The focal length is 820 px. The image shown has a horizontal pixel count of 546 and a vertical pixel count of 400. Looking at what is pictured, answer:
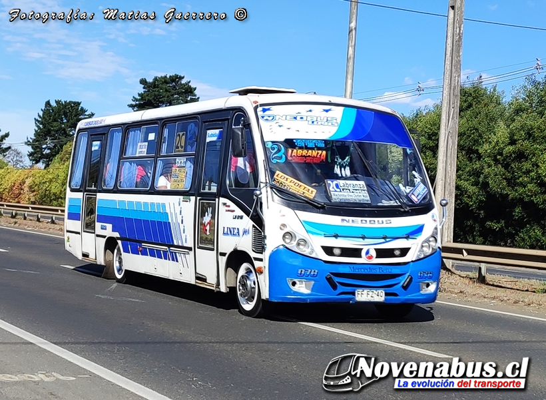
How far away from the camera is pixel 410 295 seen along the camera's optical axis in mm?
10062

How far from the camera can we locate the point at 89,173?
613 inches

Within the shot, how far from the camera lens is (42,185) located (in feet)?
196

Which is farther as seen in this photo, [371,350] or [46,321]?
[46,321]

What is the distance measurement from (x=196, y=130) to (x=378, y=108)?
2750mm

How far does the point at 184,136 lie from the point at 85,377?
6004mm

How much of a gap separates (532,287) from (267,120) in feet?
22.8

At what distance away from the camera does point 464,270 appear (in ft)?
68.3

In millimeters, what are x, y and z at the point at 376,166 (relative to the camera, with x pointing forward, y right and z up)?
(10445, 1317, 424)

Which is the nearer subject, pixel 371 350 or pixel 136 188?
pixel 371 350

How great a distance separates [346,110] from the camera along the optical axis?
35.6 feet

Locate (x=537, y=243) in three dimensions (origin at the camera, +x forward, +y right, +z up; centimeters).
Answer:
(3067, 989, -162)

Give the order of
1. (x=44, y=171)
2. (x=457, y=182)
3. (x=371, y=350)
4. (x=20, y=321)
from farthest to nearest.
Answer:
(x=44, y=171) > (x=457, y=182) > (x=20, y=321) > (x=371, y=350)

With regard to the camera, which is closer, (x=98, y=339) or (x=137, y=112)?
(x=98, y=339)

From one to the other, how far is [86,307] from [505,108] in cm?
3259

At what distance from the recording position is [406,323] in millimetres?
10430

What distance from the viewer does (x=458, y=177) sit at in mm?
33750

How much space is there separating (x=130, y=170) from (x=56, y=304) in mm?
3284

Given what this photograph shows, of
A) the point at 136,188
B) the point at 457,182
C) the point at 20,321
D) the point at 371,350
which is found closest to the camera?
the point at 371,350

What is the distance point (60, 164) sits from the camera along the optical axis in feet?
245

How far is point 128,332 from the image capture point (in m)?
9.33

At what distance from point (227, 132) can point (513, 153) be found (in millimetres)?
22208

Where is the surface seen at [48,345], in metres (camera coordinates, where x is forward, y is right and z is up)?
(8.43, -2.30, -1.50)
